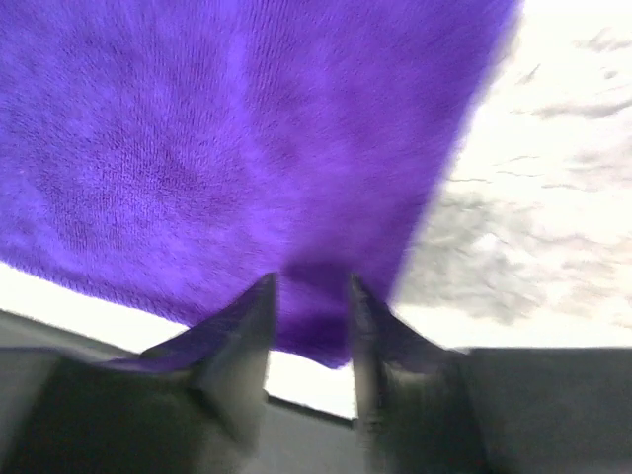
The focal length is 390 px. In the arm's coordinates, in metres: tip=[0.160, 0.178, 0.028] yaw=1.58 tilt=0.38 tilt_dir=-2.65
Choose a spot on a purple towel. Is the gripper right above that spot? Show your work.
Purple towel: at (196, 147)
Going straight down, the gripper lands at: (313, 271)
Error right in the image ≈ -0.042 m
Error up in the image ≈ 0.049 m
Image right, in the arm's axes = (cos(yaw), sin(yaw)) = (cos(1.58), sin(1.58)) = (-0.009, 1.000)
Image up, in the arm's axes = (-sin(yaw), cos(yaw)) = (-1.000, -0.009)
Move = error right × image right + error up × image up = -0.042 × (-0.009, 1.000) + 0.049 × (-1.000, -0.009) = (-0.049, -0.042) m
Goal = tip + move = (0.160, 0.178) + (-0.049, -0.042) = (0.111, 0.136) m
Distance to move = √((-0.049)² + (-0.042)²) = 0.065 m
Lined up (within 0.02 m)? 0.065 ≥ 0.02, so no
